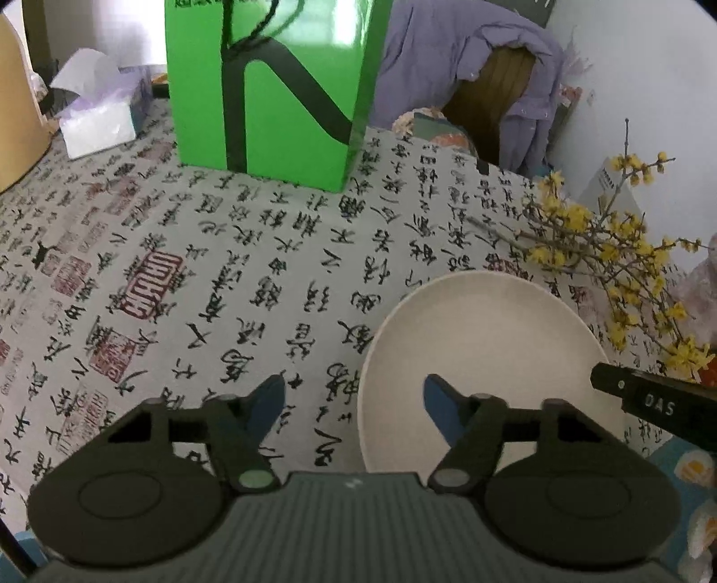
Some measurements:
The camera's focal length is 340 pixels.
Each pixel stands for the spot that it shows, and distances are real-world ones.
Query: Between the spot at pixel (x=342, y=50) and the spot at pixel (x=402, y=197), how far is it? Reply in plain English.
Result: Roughly 15.5 cm.
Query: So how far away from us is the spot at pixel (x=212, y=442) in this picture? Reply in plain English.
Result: The depth is 7.0 cm.
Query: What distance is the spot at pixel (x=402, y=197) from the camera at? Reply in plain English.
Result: It's about 31.2 cm away.
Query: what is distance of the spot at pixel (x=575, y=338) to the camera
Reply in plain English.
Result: Close to 22.9 cm.
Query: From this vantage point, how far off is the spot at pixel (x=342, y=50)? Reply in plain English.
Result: Its depth is about 19.1 cm.
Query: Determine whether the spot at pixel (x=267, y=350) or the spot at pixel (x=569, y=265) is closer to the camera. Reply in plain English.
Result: The spot at pixel (x=267, y=350) is in front.
